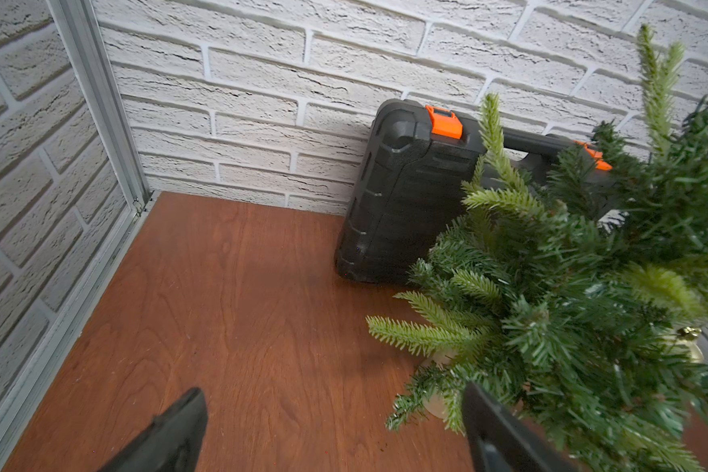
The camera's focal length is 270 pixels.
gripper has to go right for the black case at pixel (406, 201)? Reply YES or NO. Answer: YES
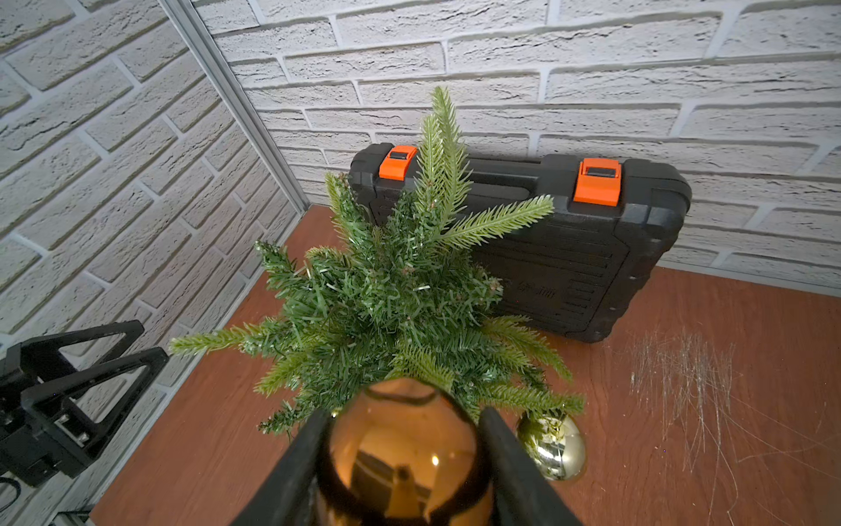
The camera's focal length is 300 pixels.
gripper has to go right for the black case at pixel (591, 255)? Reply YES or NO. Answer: YES
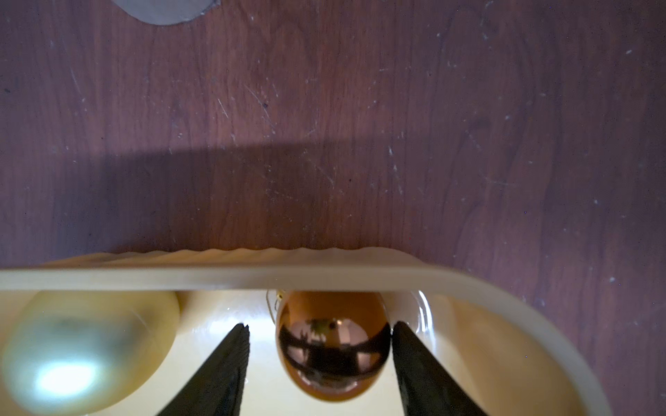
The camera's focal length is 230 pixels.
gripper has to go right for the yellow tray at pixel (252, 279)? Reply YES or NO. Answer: NO
